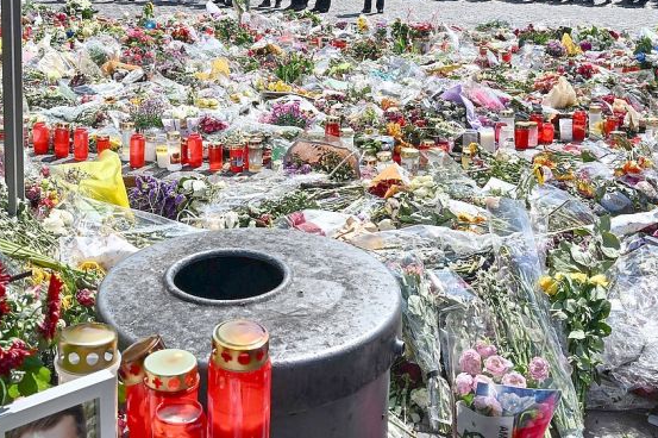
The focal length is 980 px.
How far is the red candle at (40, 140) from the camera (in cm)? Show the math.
Edge pixels: (40, 121), (40, 155)
Actual size: about 24.5 cm
Size in pixels = 155 - 121 = 34 px
Depth = focal length * actual size / size in pixels = 980 * 24.5 / 34 = 706.2 cm
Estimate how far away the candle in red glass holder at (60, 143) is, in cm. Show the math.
Edge pixels: (61, 123), (60, 159)
Actual size: about 24.7 cm
Size in pixels = sqrt((61 - 60)^2 + (159 - 123)^2) = 36 px
Depth = focal length * actual size / size in pixels = 980 * 24.7 / 36 = 672.4 cm
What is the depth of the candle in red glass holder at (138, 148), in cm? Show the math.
Edge pixels: (137, 132), (137, 169)
Actual size: about 25.7 cm
Size in pixels = 169 - 132 = 37 px
Depth = focal length * actual size / size in pixels = 980 * 25.7 / 37 = 680.7 cm
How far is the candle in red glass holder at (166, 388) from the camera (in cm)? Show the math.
Edge pixels: (153, 352), (152, 434)
Actual size: about 18.8 cm
Size in pixels = sqrt((153 - 152)^2 + (434 - 352)^2) = 82 px
Depth = focal length * actual size / size in pixels = 980 * 18.8 / 82 = 224.7 cm
